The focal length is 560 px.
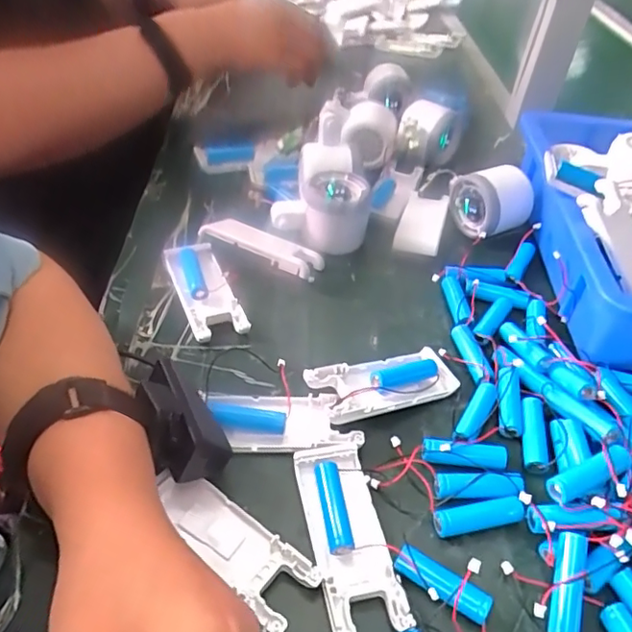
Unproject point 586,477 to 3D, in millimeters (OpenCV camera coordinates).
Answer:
(147, 88, 303)

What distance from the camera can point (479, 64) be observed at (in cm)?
81.4

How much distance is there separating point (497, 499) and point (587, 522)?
0.047 metres

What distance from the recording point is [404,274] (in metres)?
0.469

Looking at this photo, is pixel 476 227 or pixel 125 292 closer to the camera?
pixel 125 292

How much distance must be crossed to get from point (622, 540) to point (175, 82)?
555 millimetres

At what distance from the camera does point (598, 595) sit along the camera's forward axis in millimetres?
288

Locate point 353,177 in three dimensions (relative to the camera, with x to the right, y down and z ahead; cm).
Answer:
(3.3, -12.2, 48.8)

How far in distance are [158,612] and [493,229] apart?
42.0 centimetres

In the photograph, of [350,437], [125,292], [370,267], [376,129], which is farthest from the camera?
[376,129]

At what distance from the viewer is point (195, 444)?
0.975 feet

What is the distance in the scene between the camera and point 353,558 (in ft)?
0.978

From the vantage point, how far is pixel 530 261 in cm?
50.2

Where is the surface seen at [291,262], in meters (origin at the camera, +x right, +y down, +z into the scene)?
(-0.020, -0.044, 0.455)

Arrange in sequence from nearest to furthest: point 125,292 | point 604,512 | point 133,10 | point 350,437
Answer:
1. point 604,512
2. point 350,437
3. point 125,292
4. point 133,10

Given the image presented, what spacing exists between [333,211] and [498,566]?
0.295 meters

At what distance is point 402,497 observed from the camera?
0.332 metres

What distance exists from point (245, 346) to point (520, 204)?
0.292 meters

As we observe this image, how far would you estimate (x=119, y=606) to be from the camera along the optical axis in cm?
20.1

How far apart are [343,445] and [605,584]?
0.511 feet

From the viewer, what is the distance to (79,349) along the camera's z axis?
31.7 cm

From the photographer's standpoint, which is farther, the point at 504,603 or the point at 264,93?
the point at 264,93

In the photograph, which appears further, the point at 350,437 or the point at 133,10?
the point at 133,10
